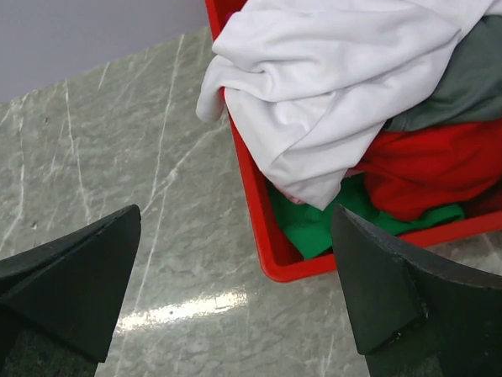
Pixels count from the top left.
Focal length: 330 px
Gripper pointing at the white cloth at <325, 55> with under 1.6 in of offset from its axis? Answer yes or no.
No
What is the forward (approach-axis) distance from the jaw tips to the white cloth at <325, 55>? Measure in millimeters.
182
